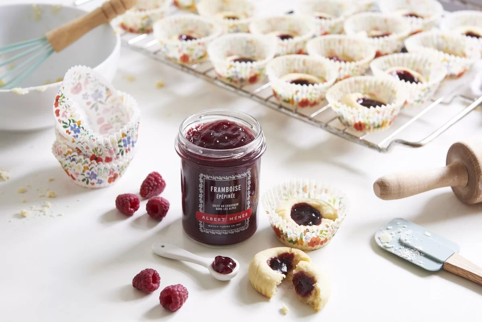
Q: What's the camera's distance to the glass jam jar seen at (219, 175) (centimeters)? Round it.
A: The camera is 57 cm from the glass jam jar seen at (219, 175).
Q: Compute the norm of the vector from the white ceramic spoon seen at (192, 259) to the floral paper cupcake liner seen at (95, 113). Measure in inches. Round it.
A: My estimate is 6 in.
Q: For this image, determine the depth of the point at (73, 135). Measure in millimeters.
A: Its depth is about 637 mm.
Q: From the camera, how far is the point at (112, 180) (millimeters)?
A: Approximately 673 mm.
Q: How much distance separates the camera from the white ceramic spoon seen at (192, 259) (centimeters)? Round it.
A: Somewhere near 59 cm.
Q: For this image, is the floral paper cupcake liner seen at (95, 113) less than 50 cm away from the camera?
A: No.
